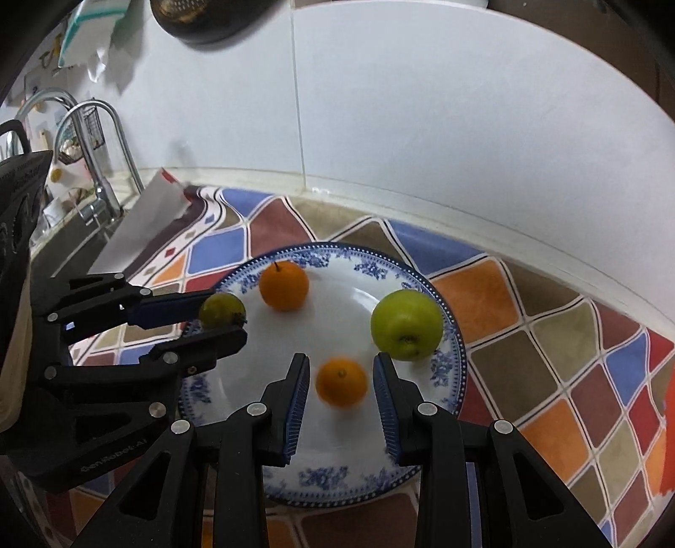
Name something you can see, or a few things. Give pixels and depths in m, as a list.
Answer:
- blue-patterned plate (454, 337): 0.178 m
- green apple (407, 325): 0.154 m
- dull green fruit (222, 308): 0.134 m

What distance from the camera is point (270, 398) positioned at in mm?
84

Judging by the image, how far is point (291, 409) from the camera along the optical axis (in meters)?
0.080

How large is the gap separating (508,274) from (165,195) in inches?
16.69

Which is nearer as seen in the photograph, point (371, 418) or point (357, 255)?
point (371, 418)

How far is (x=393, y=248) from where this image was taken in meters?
0.231

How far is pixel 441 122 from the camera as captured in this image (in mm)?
161

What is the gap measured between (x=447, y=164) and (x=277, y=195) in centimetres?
17.6

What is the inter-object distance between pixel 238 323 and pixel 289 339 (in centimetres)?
6.2

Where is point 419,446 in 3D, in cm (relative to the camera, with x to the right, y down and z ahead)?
(2.3, 4.7, 6.5)

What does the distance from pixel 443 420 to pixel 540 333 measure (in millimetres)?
189

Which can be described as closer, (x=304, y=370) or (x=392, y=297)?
(x=304, y=370)

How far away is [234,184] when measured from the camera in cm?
29.5

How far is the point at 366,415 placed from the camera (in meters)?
0.153

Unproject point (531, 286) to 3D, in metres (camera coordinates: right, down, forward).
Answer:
(0.166, -0.003, 0.183)

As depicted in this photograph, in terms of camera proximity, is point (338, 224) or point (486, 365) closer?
point (486, 365)

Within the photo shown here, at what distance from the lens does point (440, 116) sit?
0.518 ft

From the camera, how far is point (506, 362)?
0.572 feet
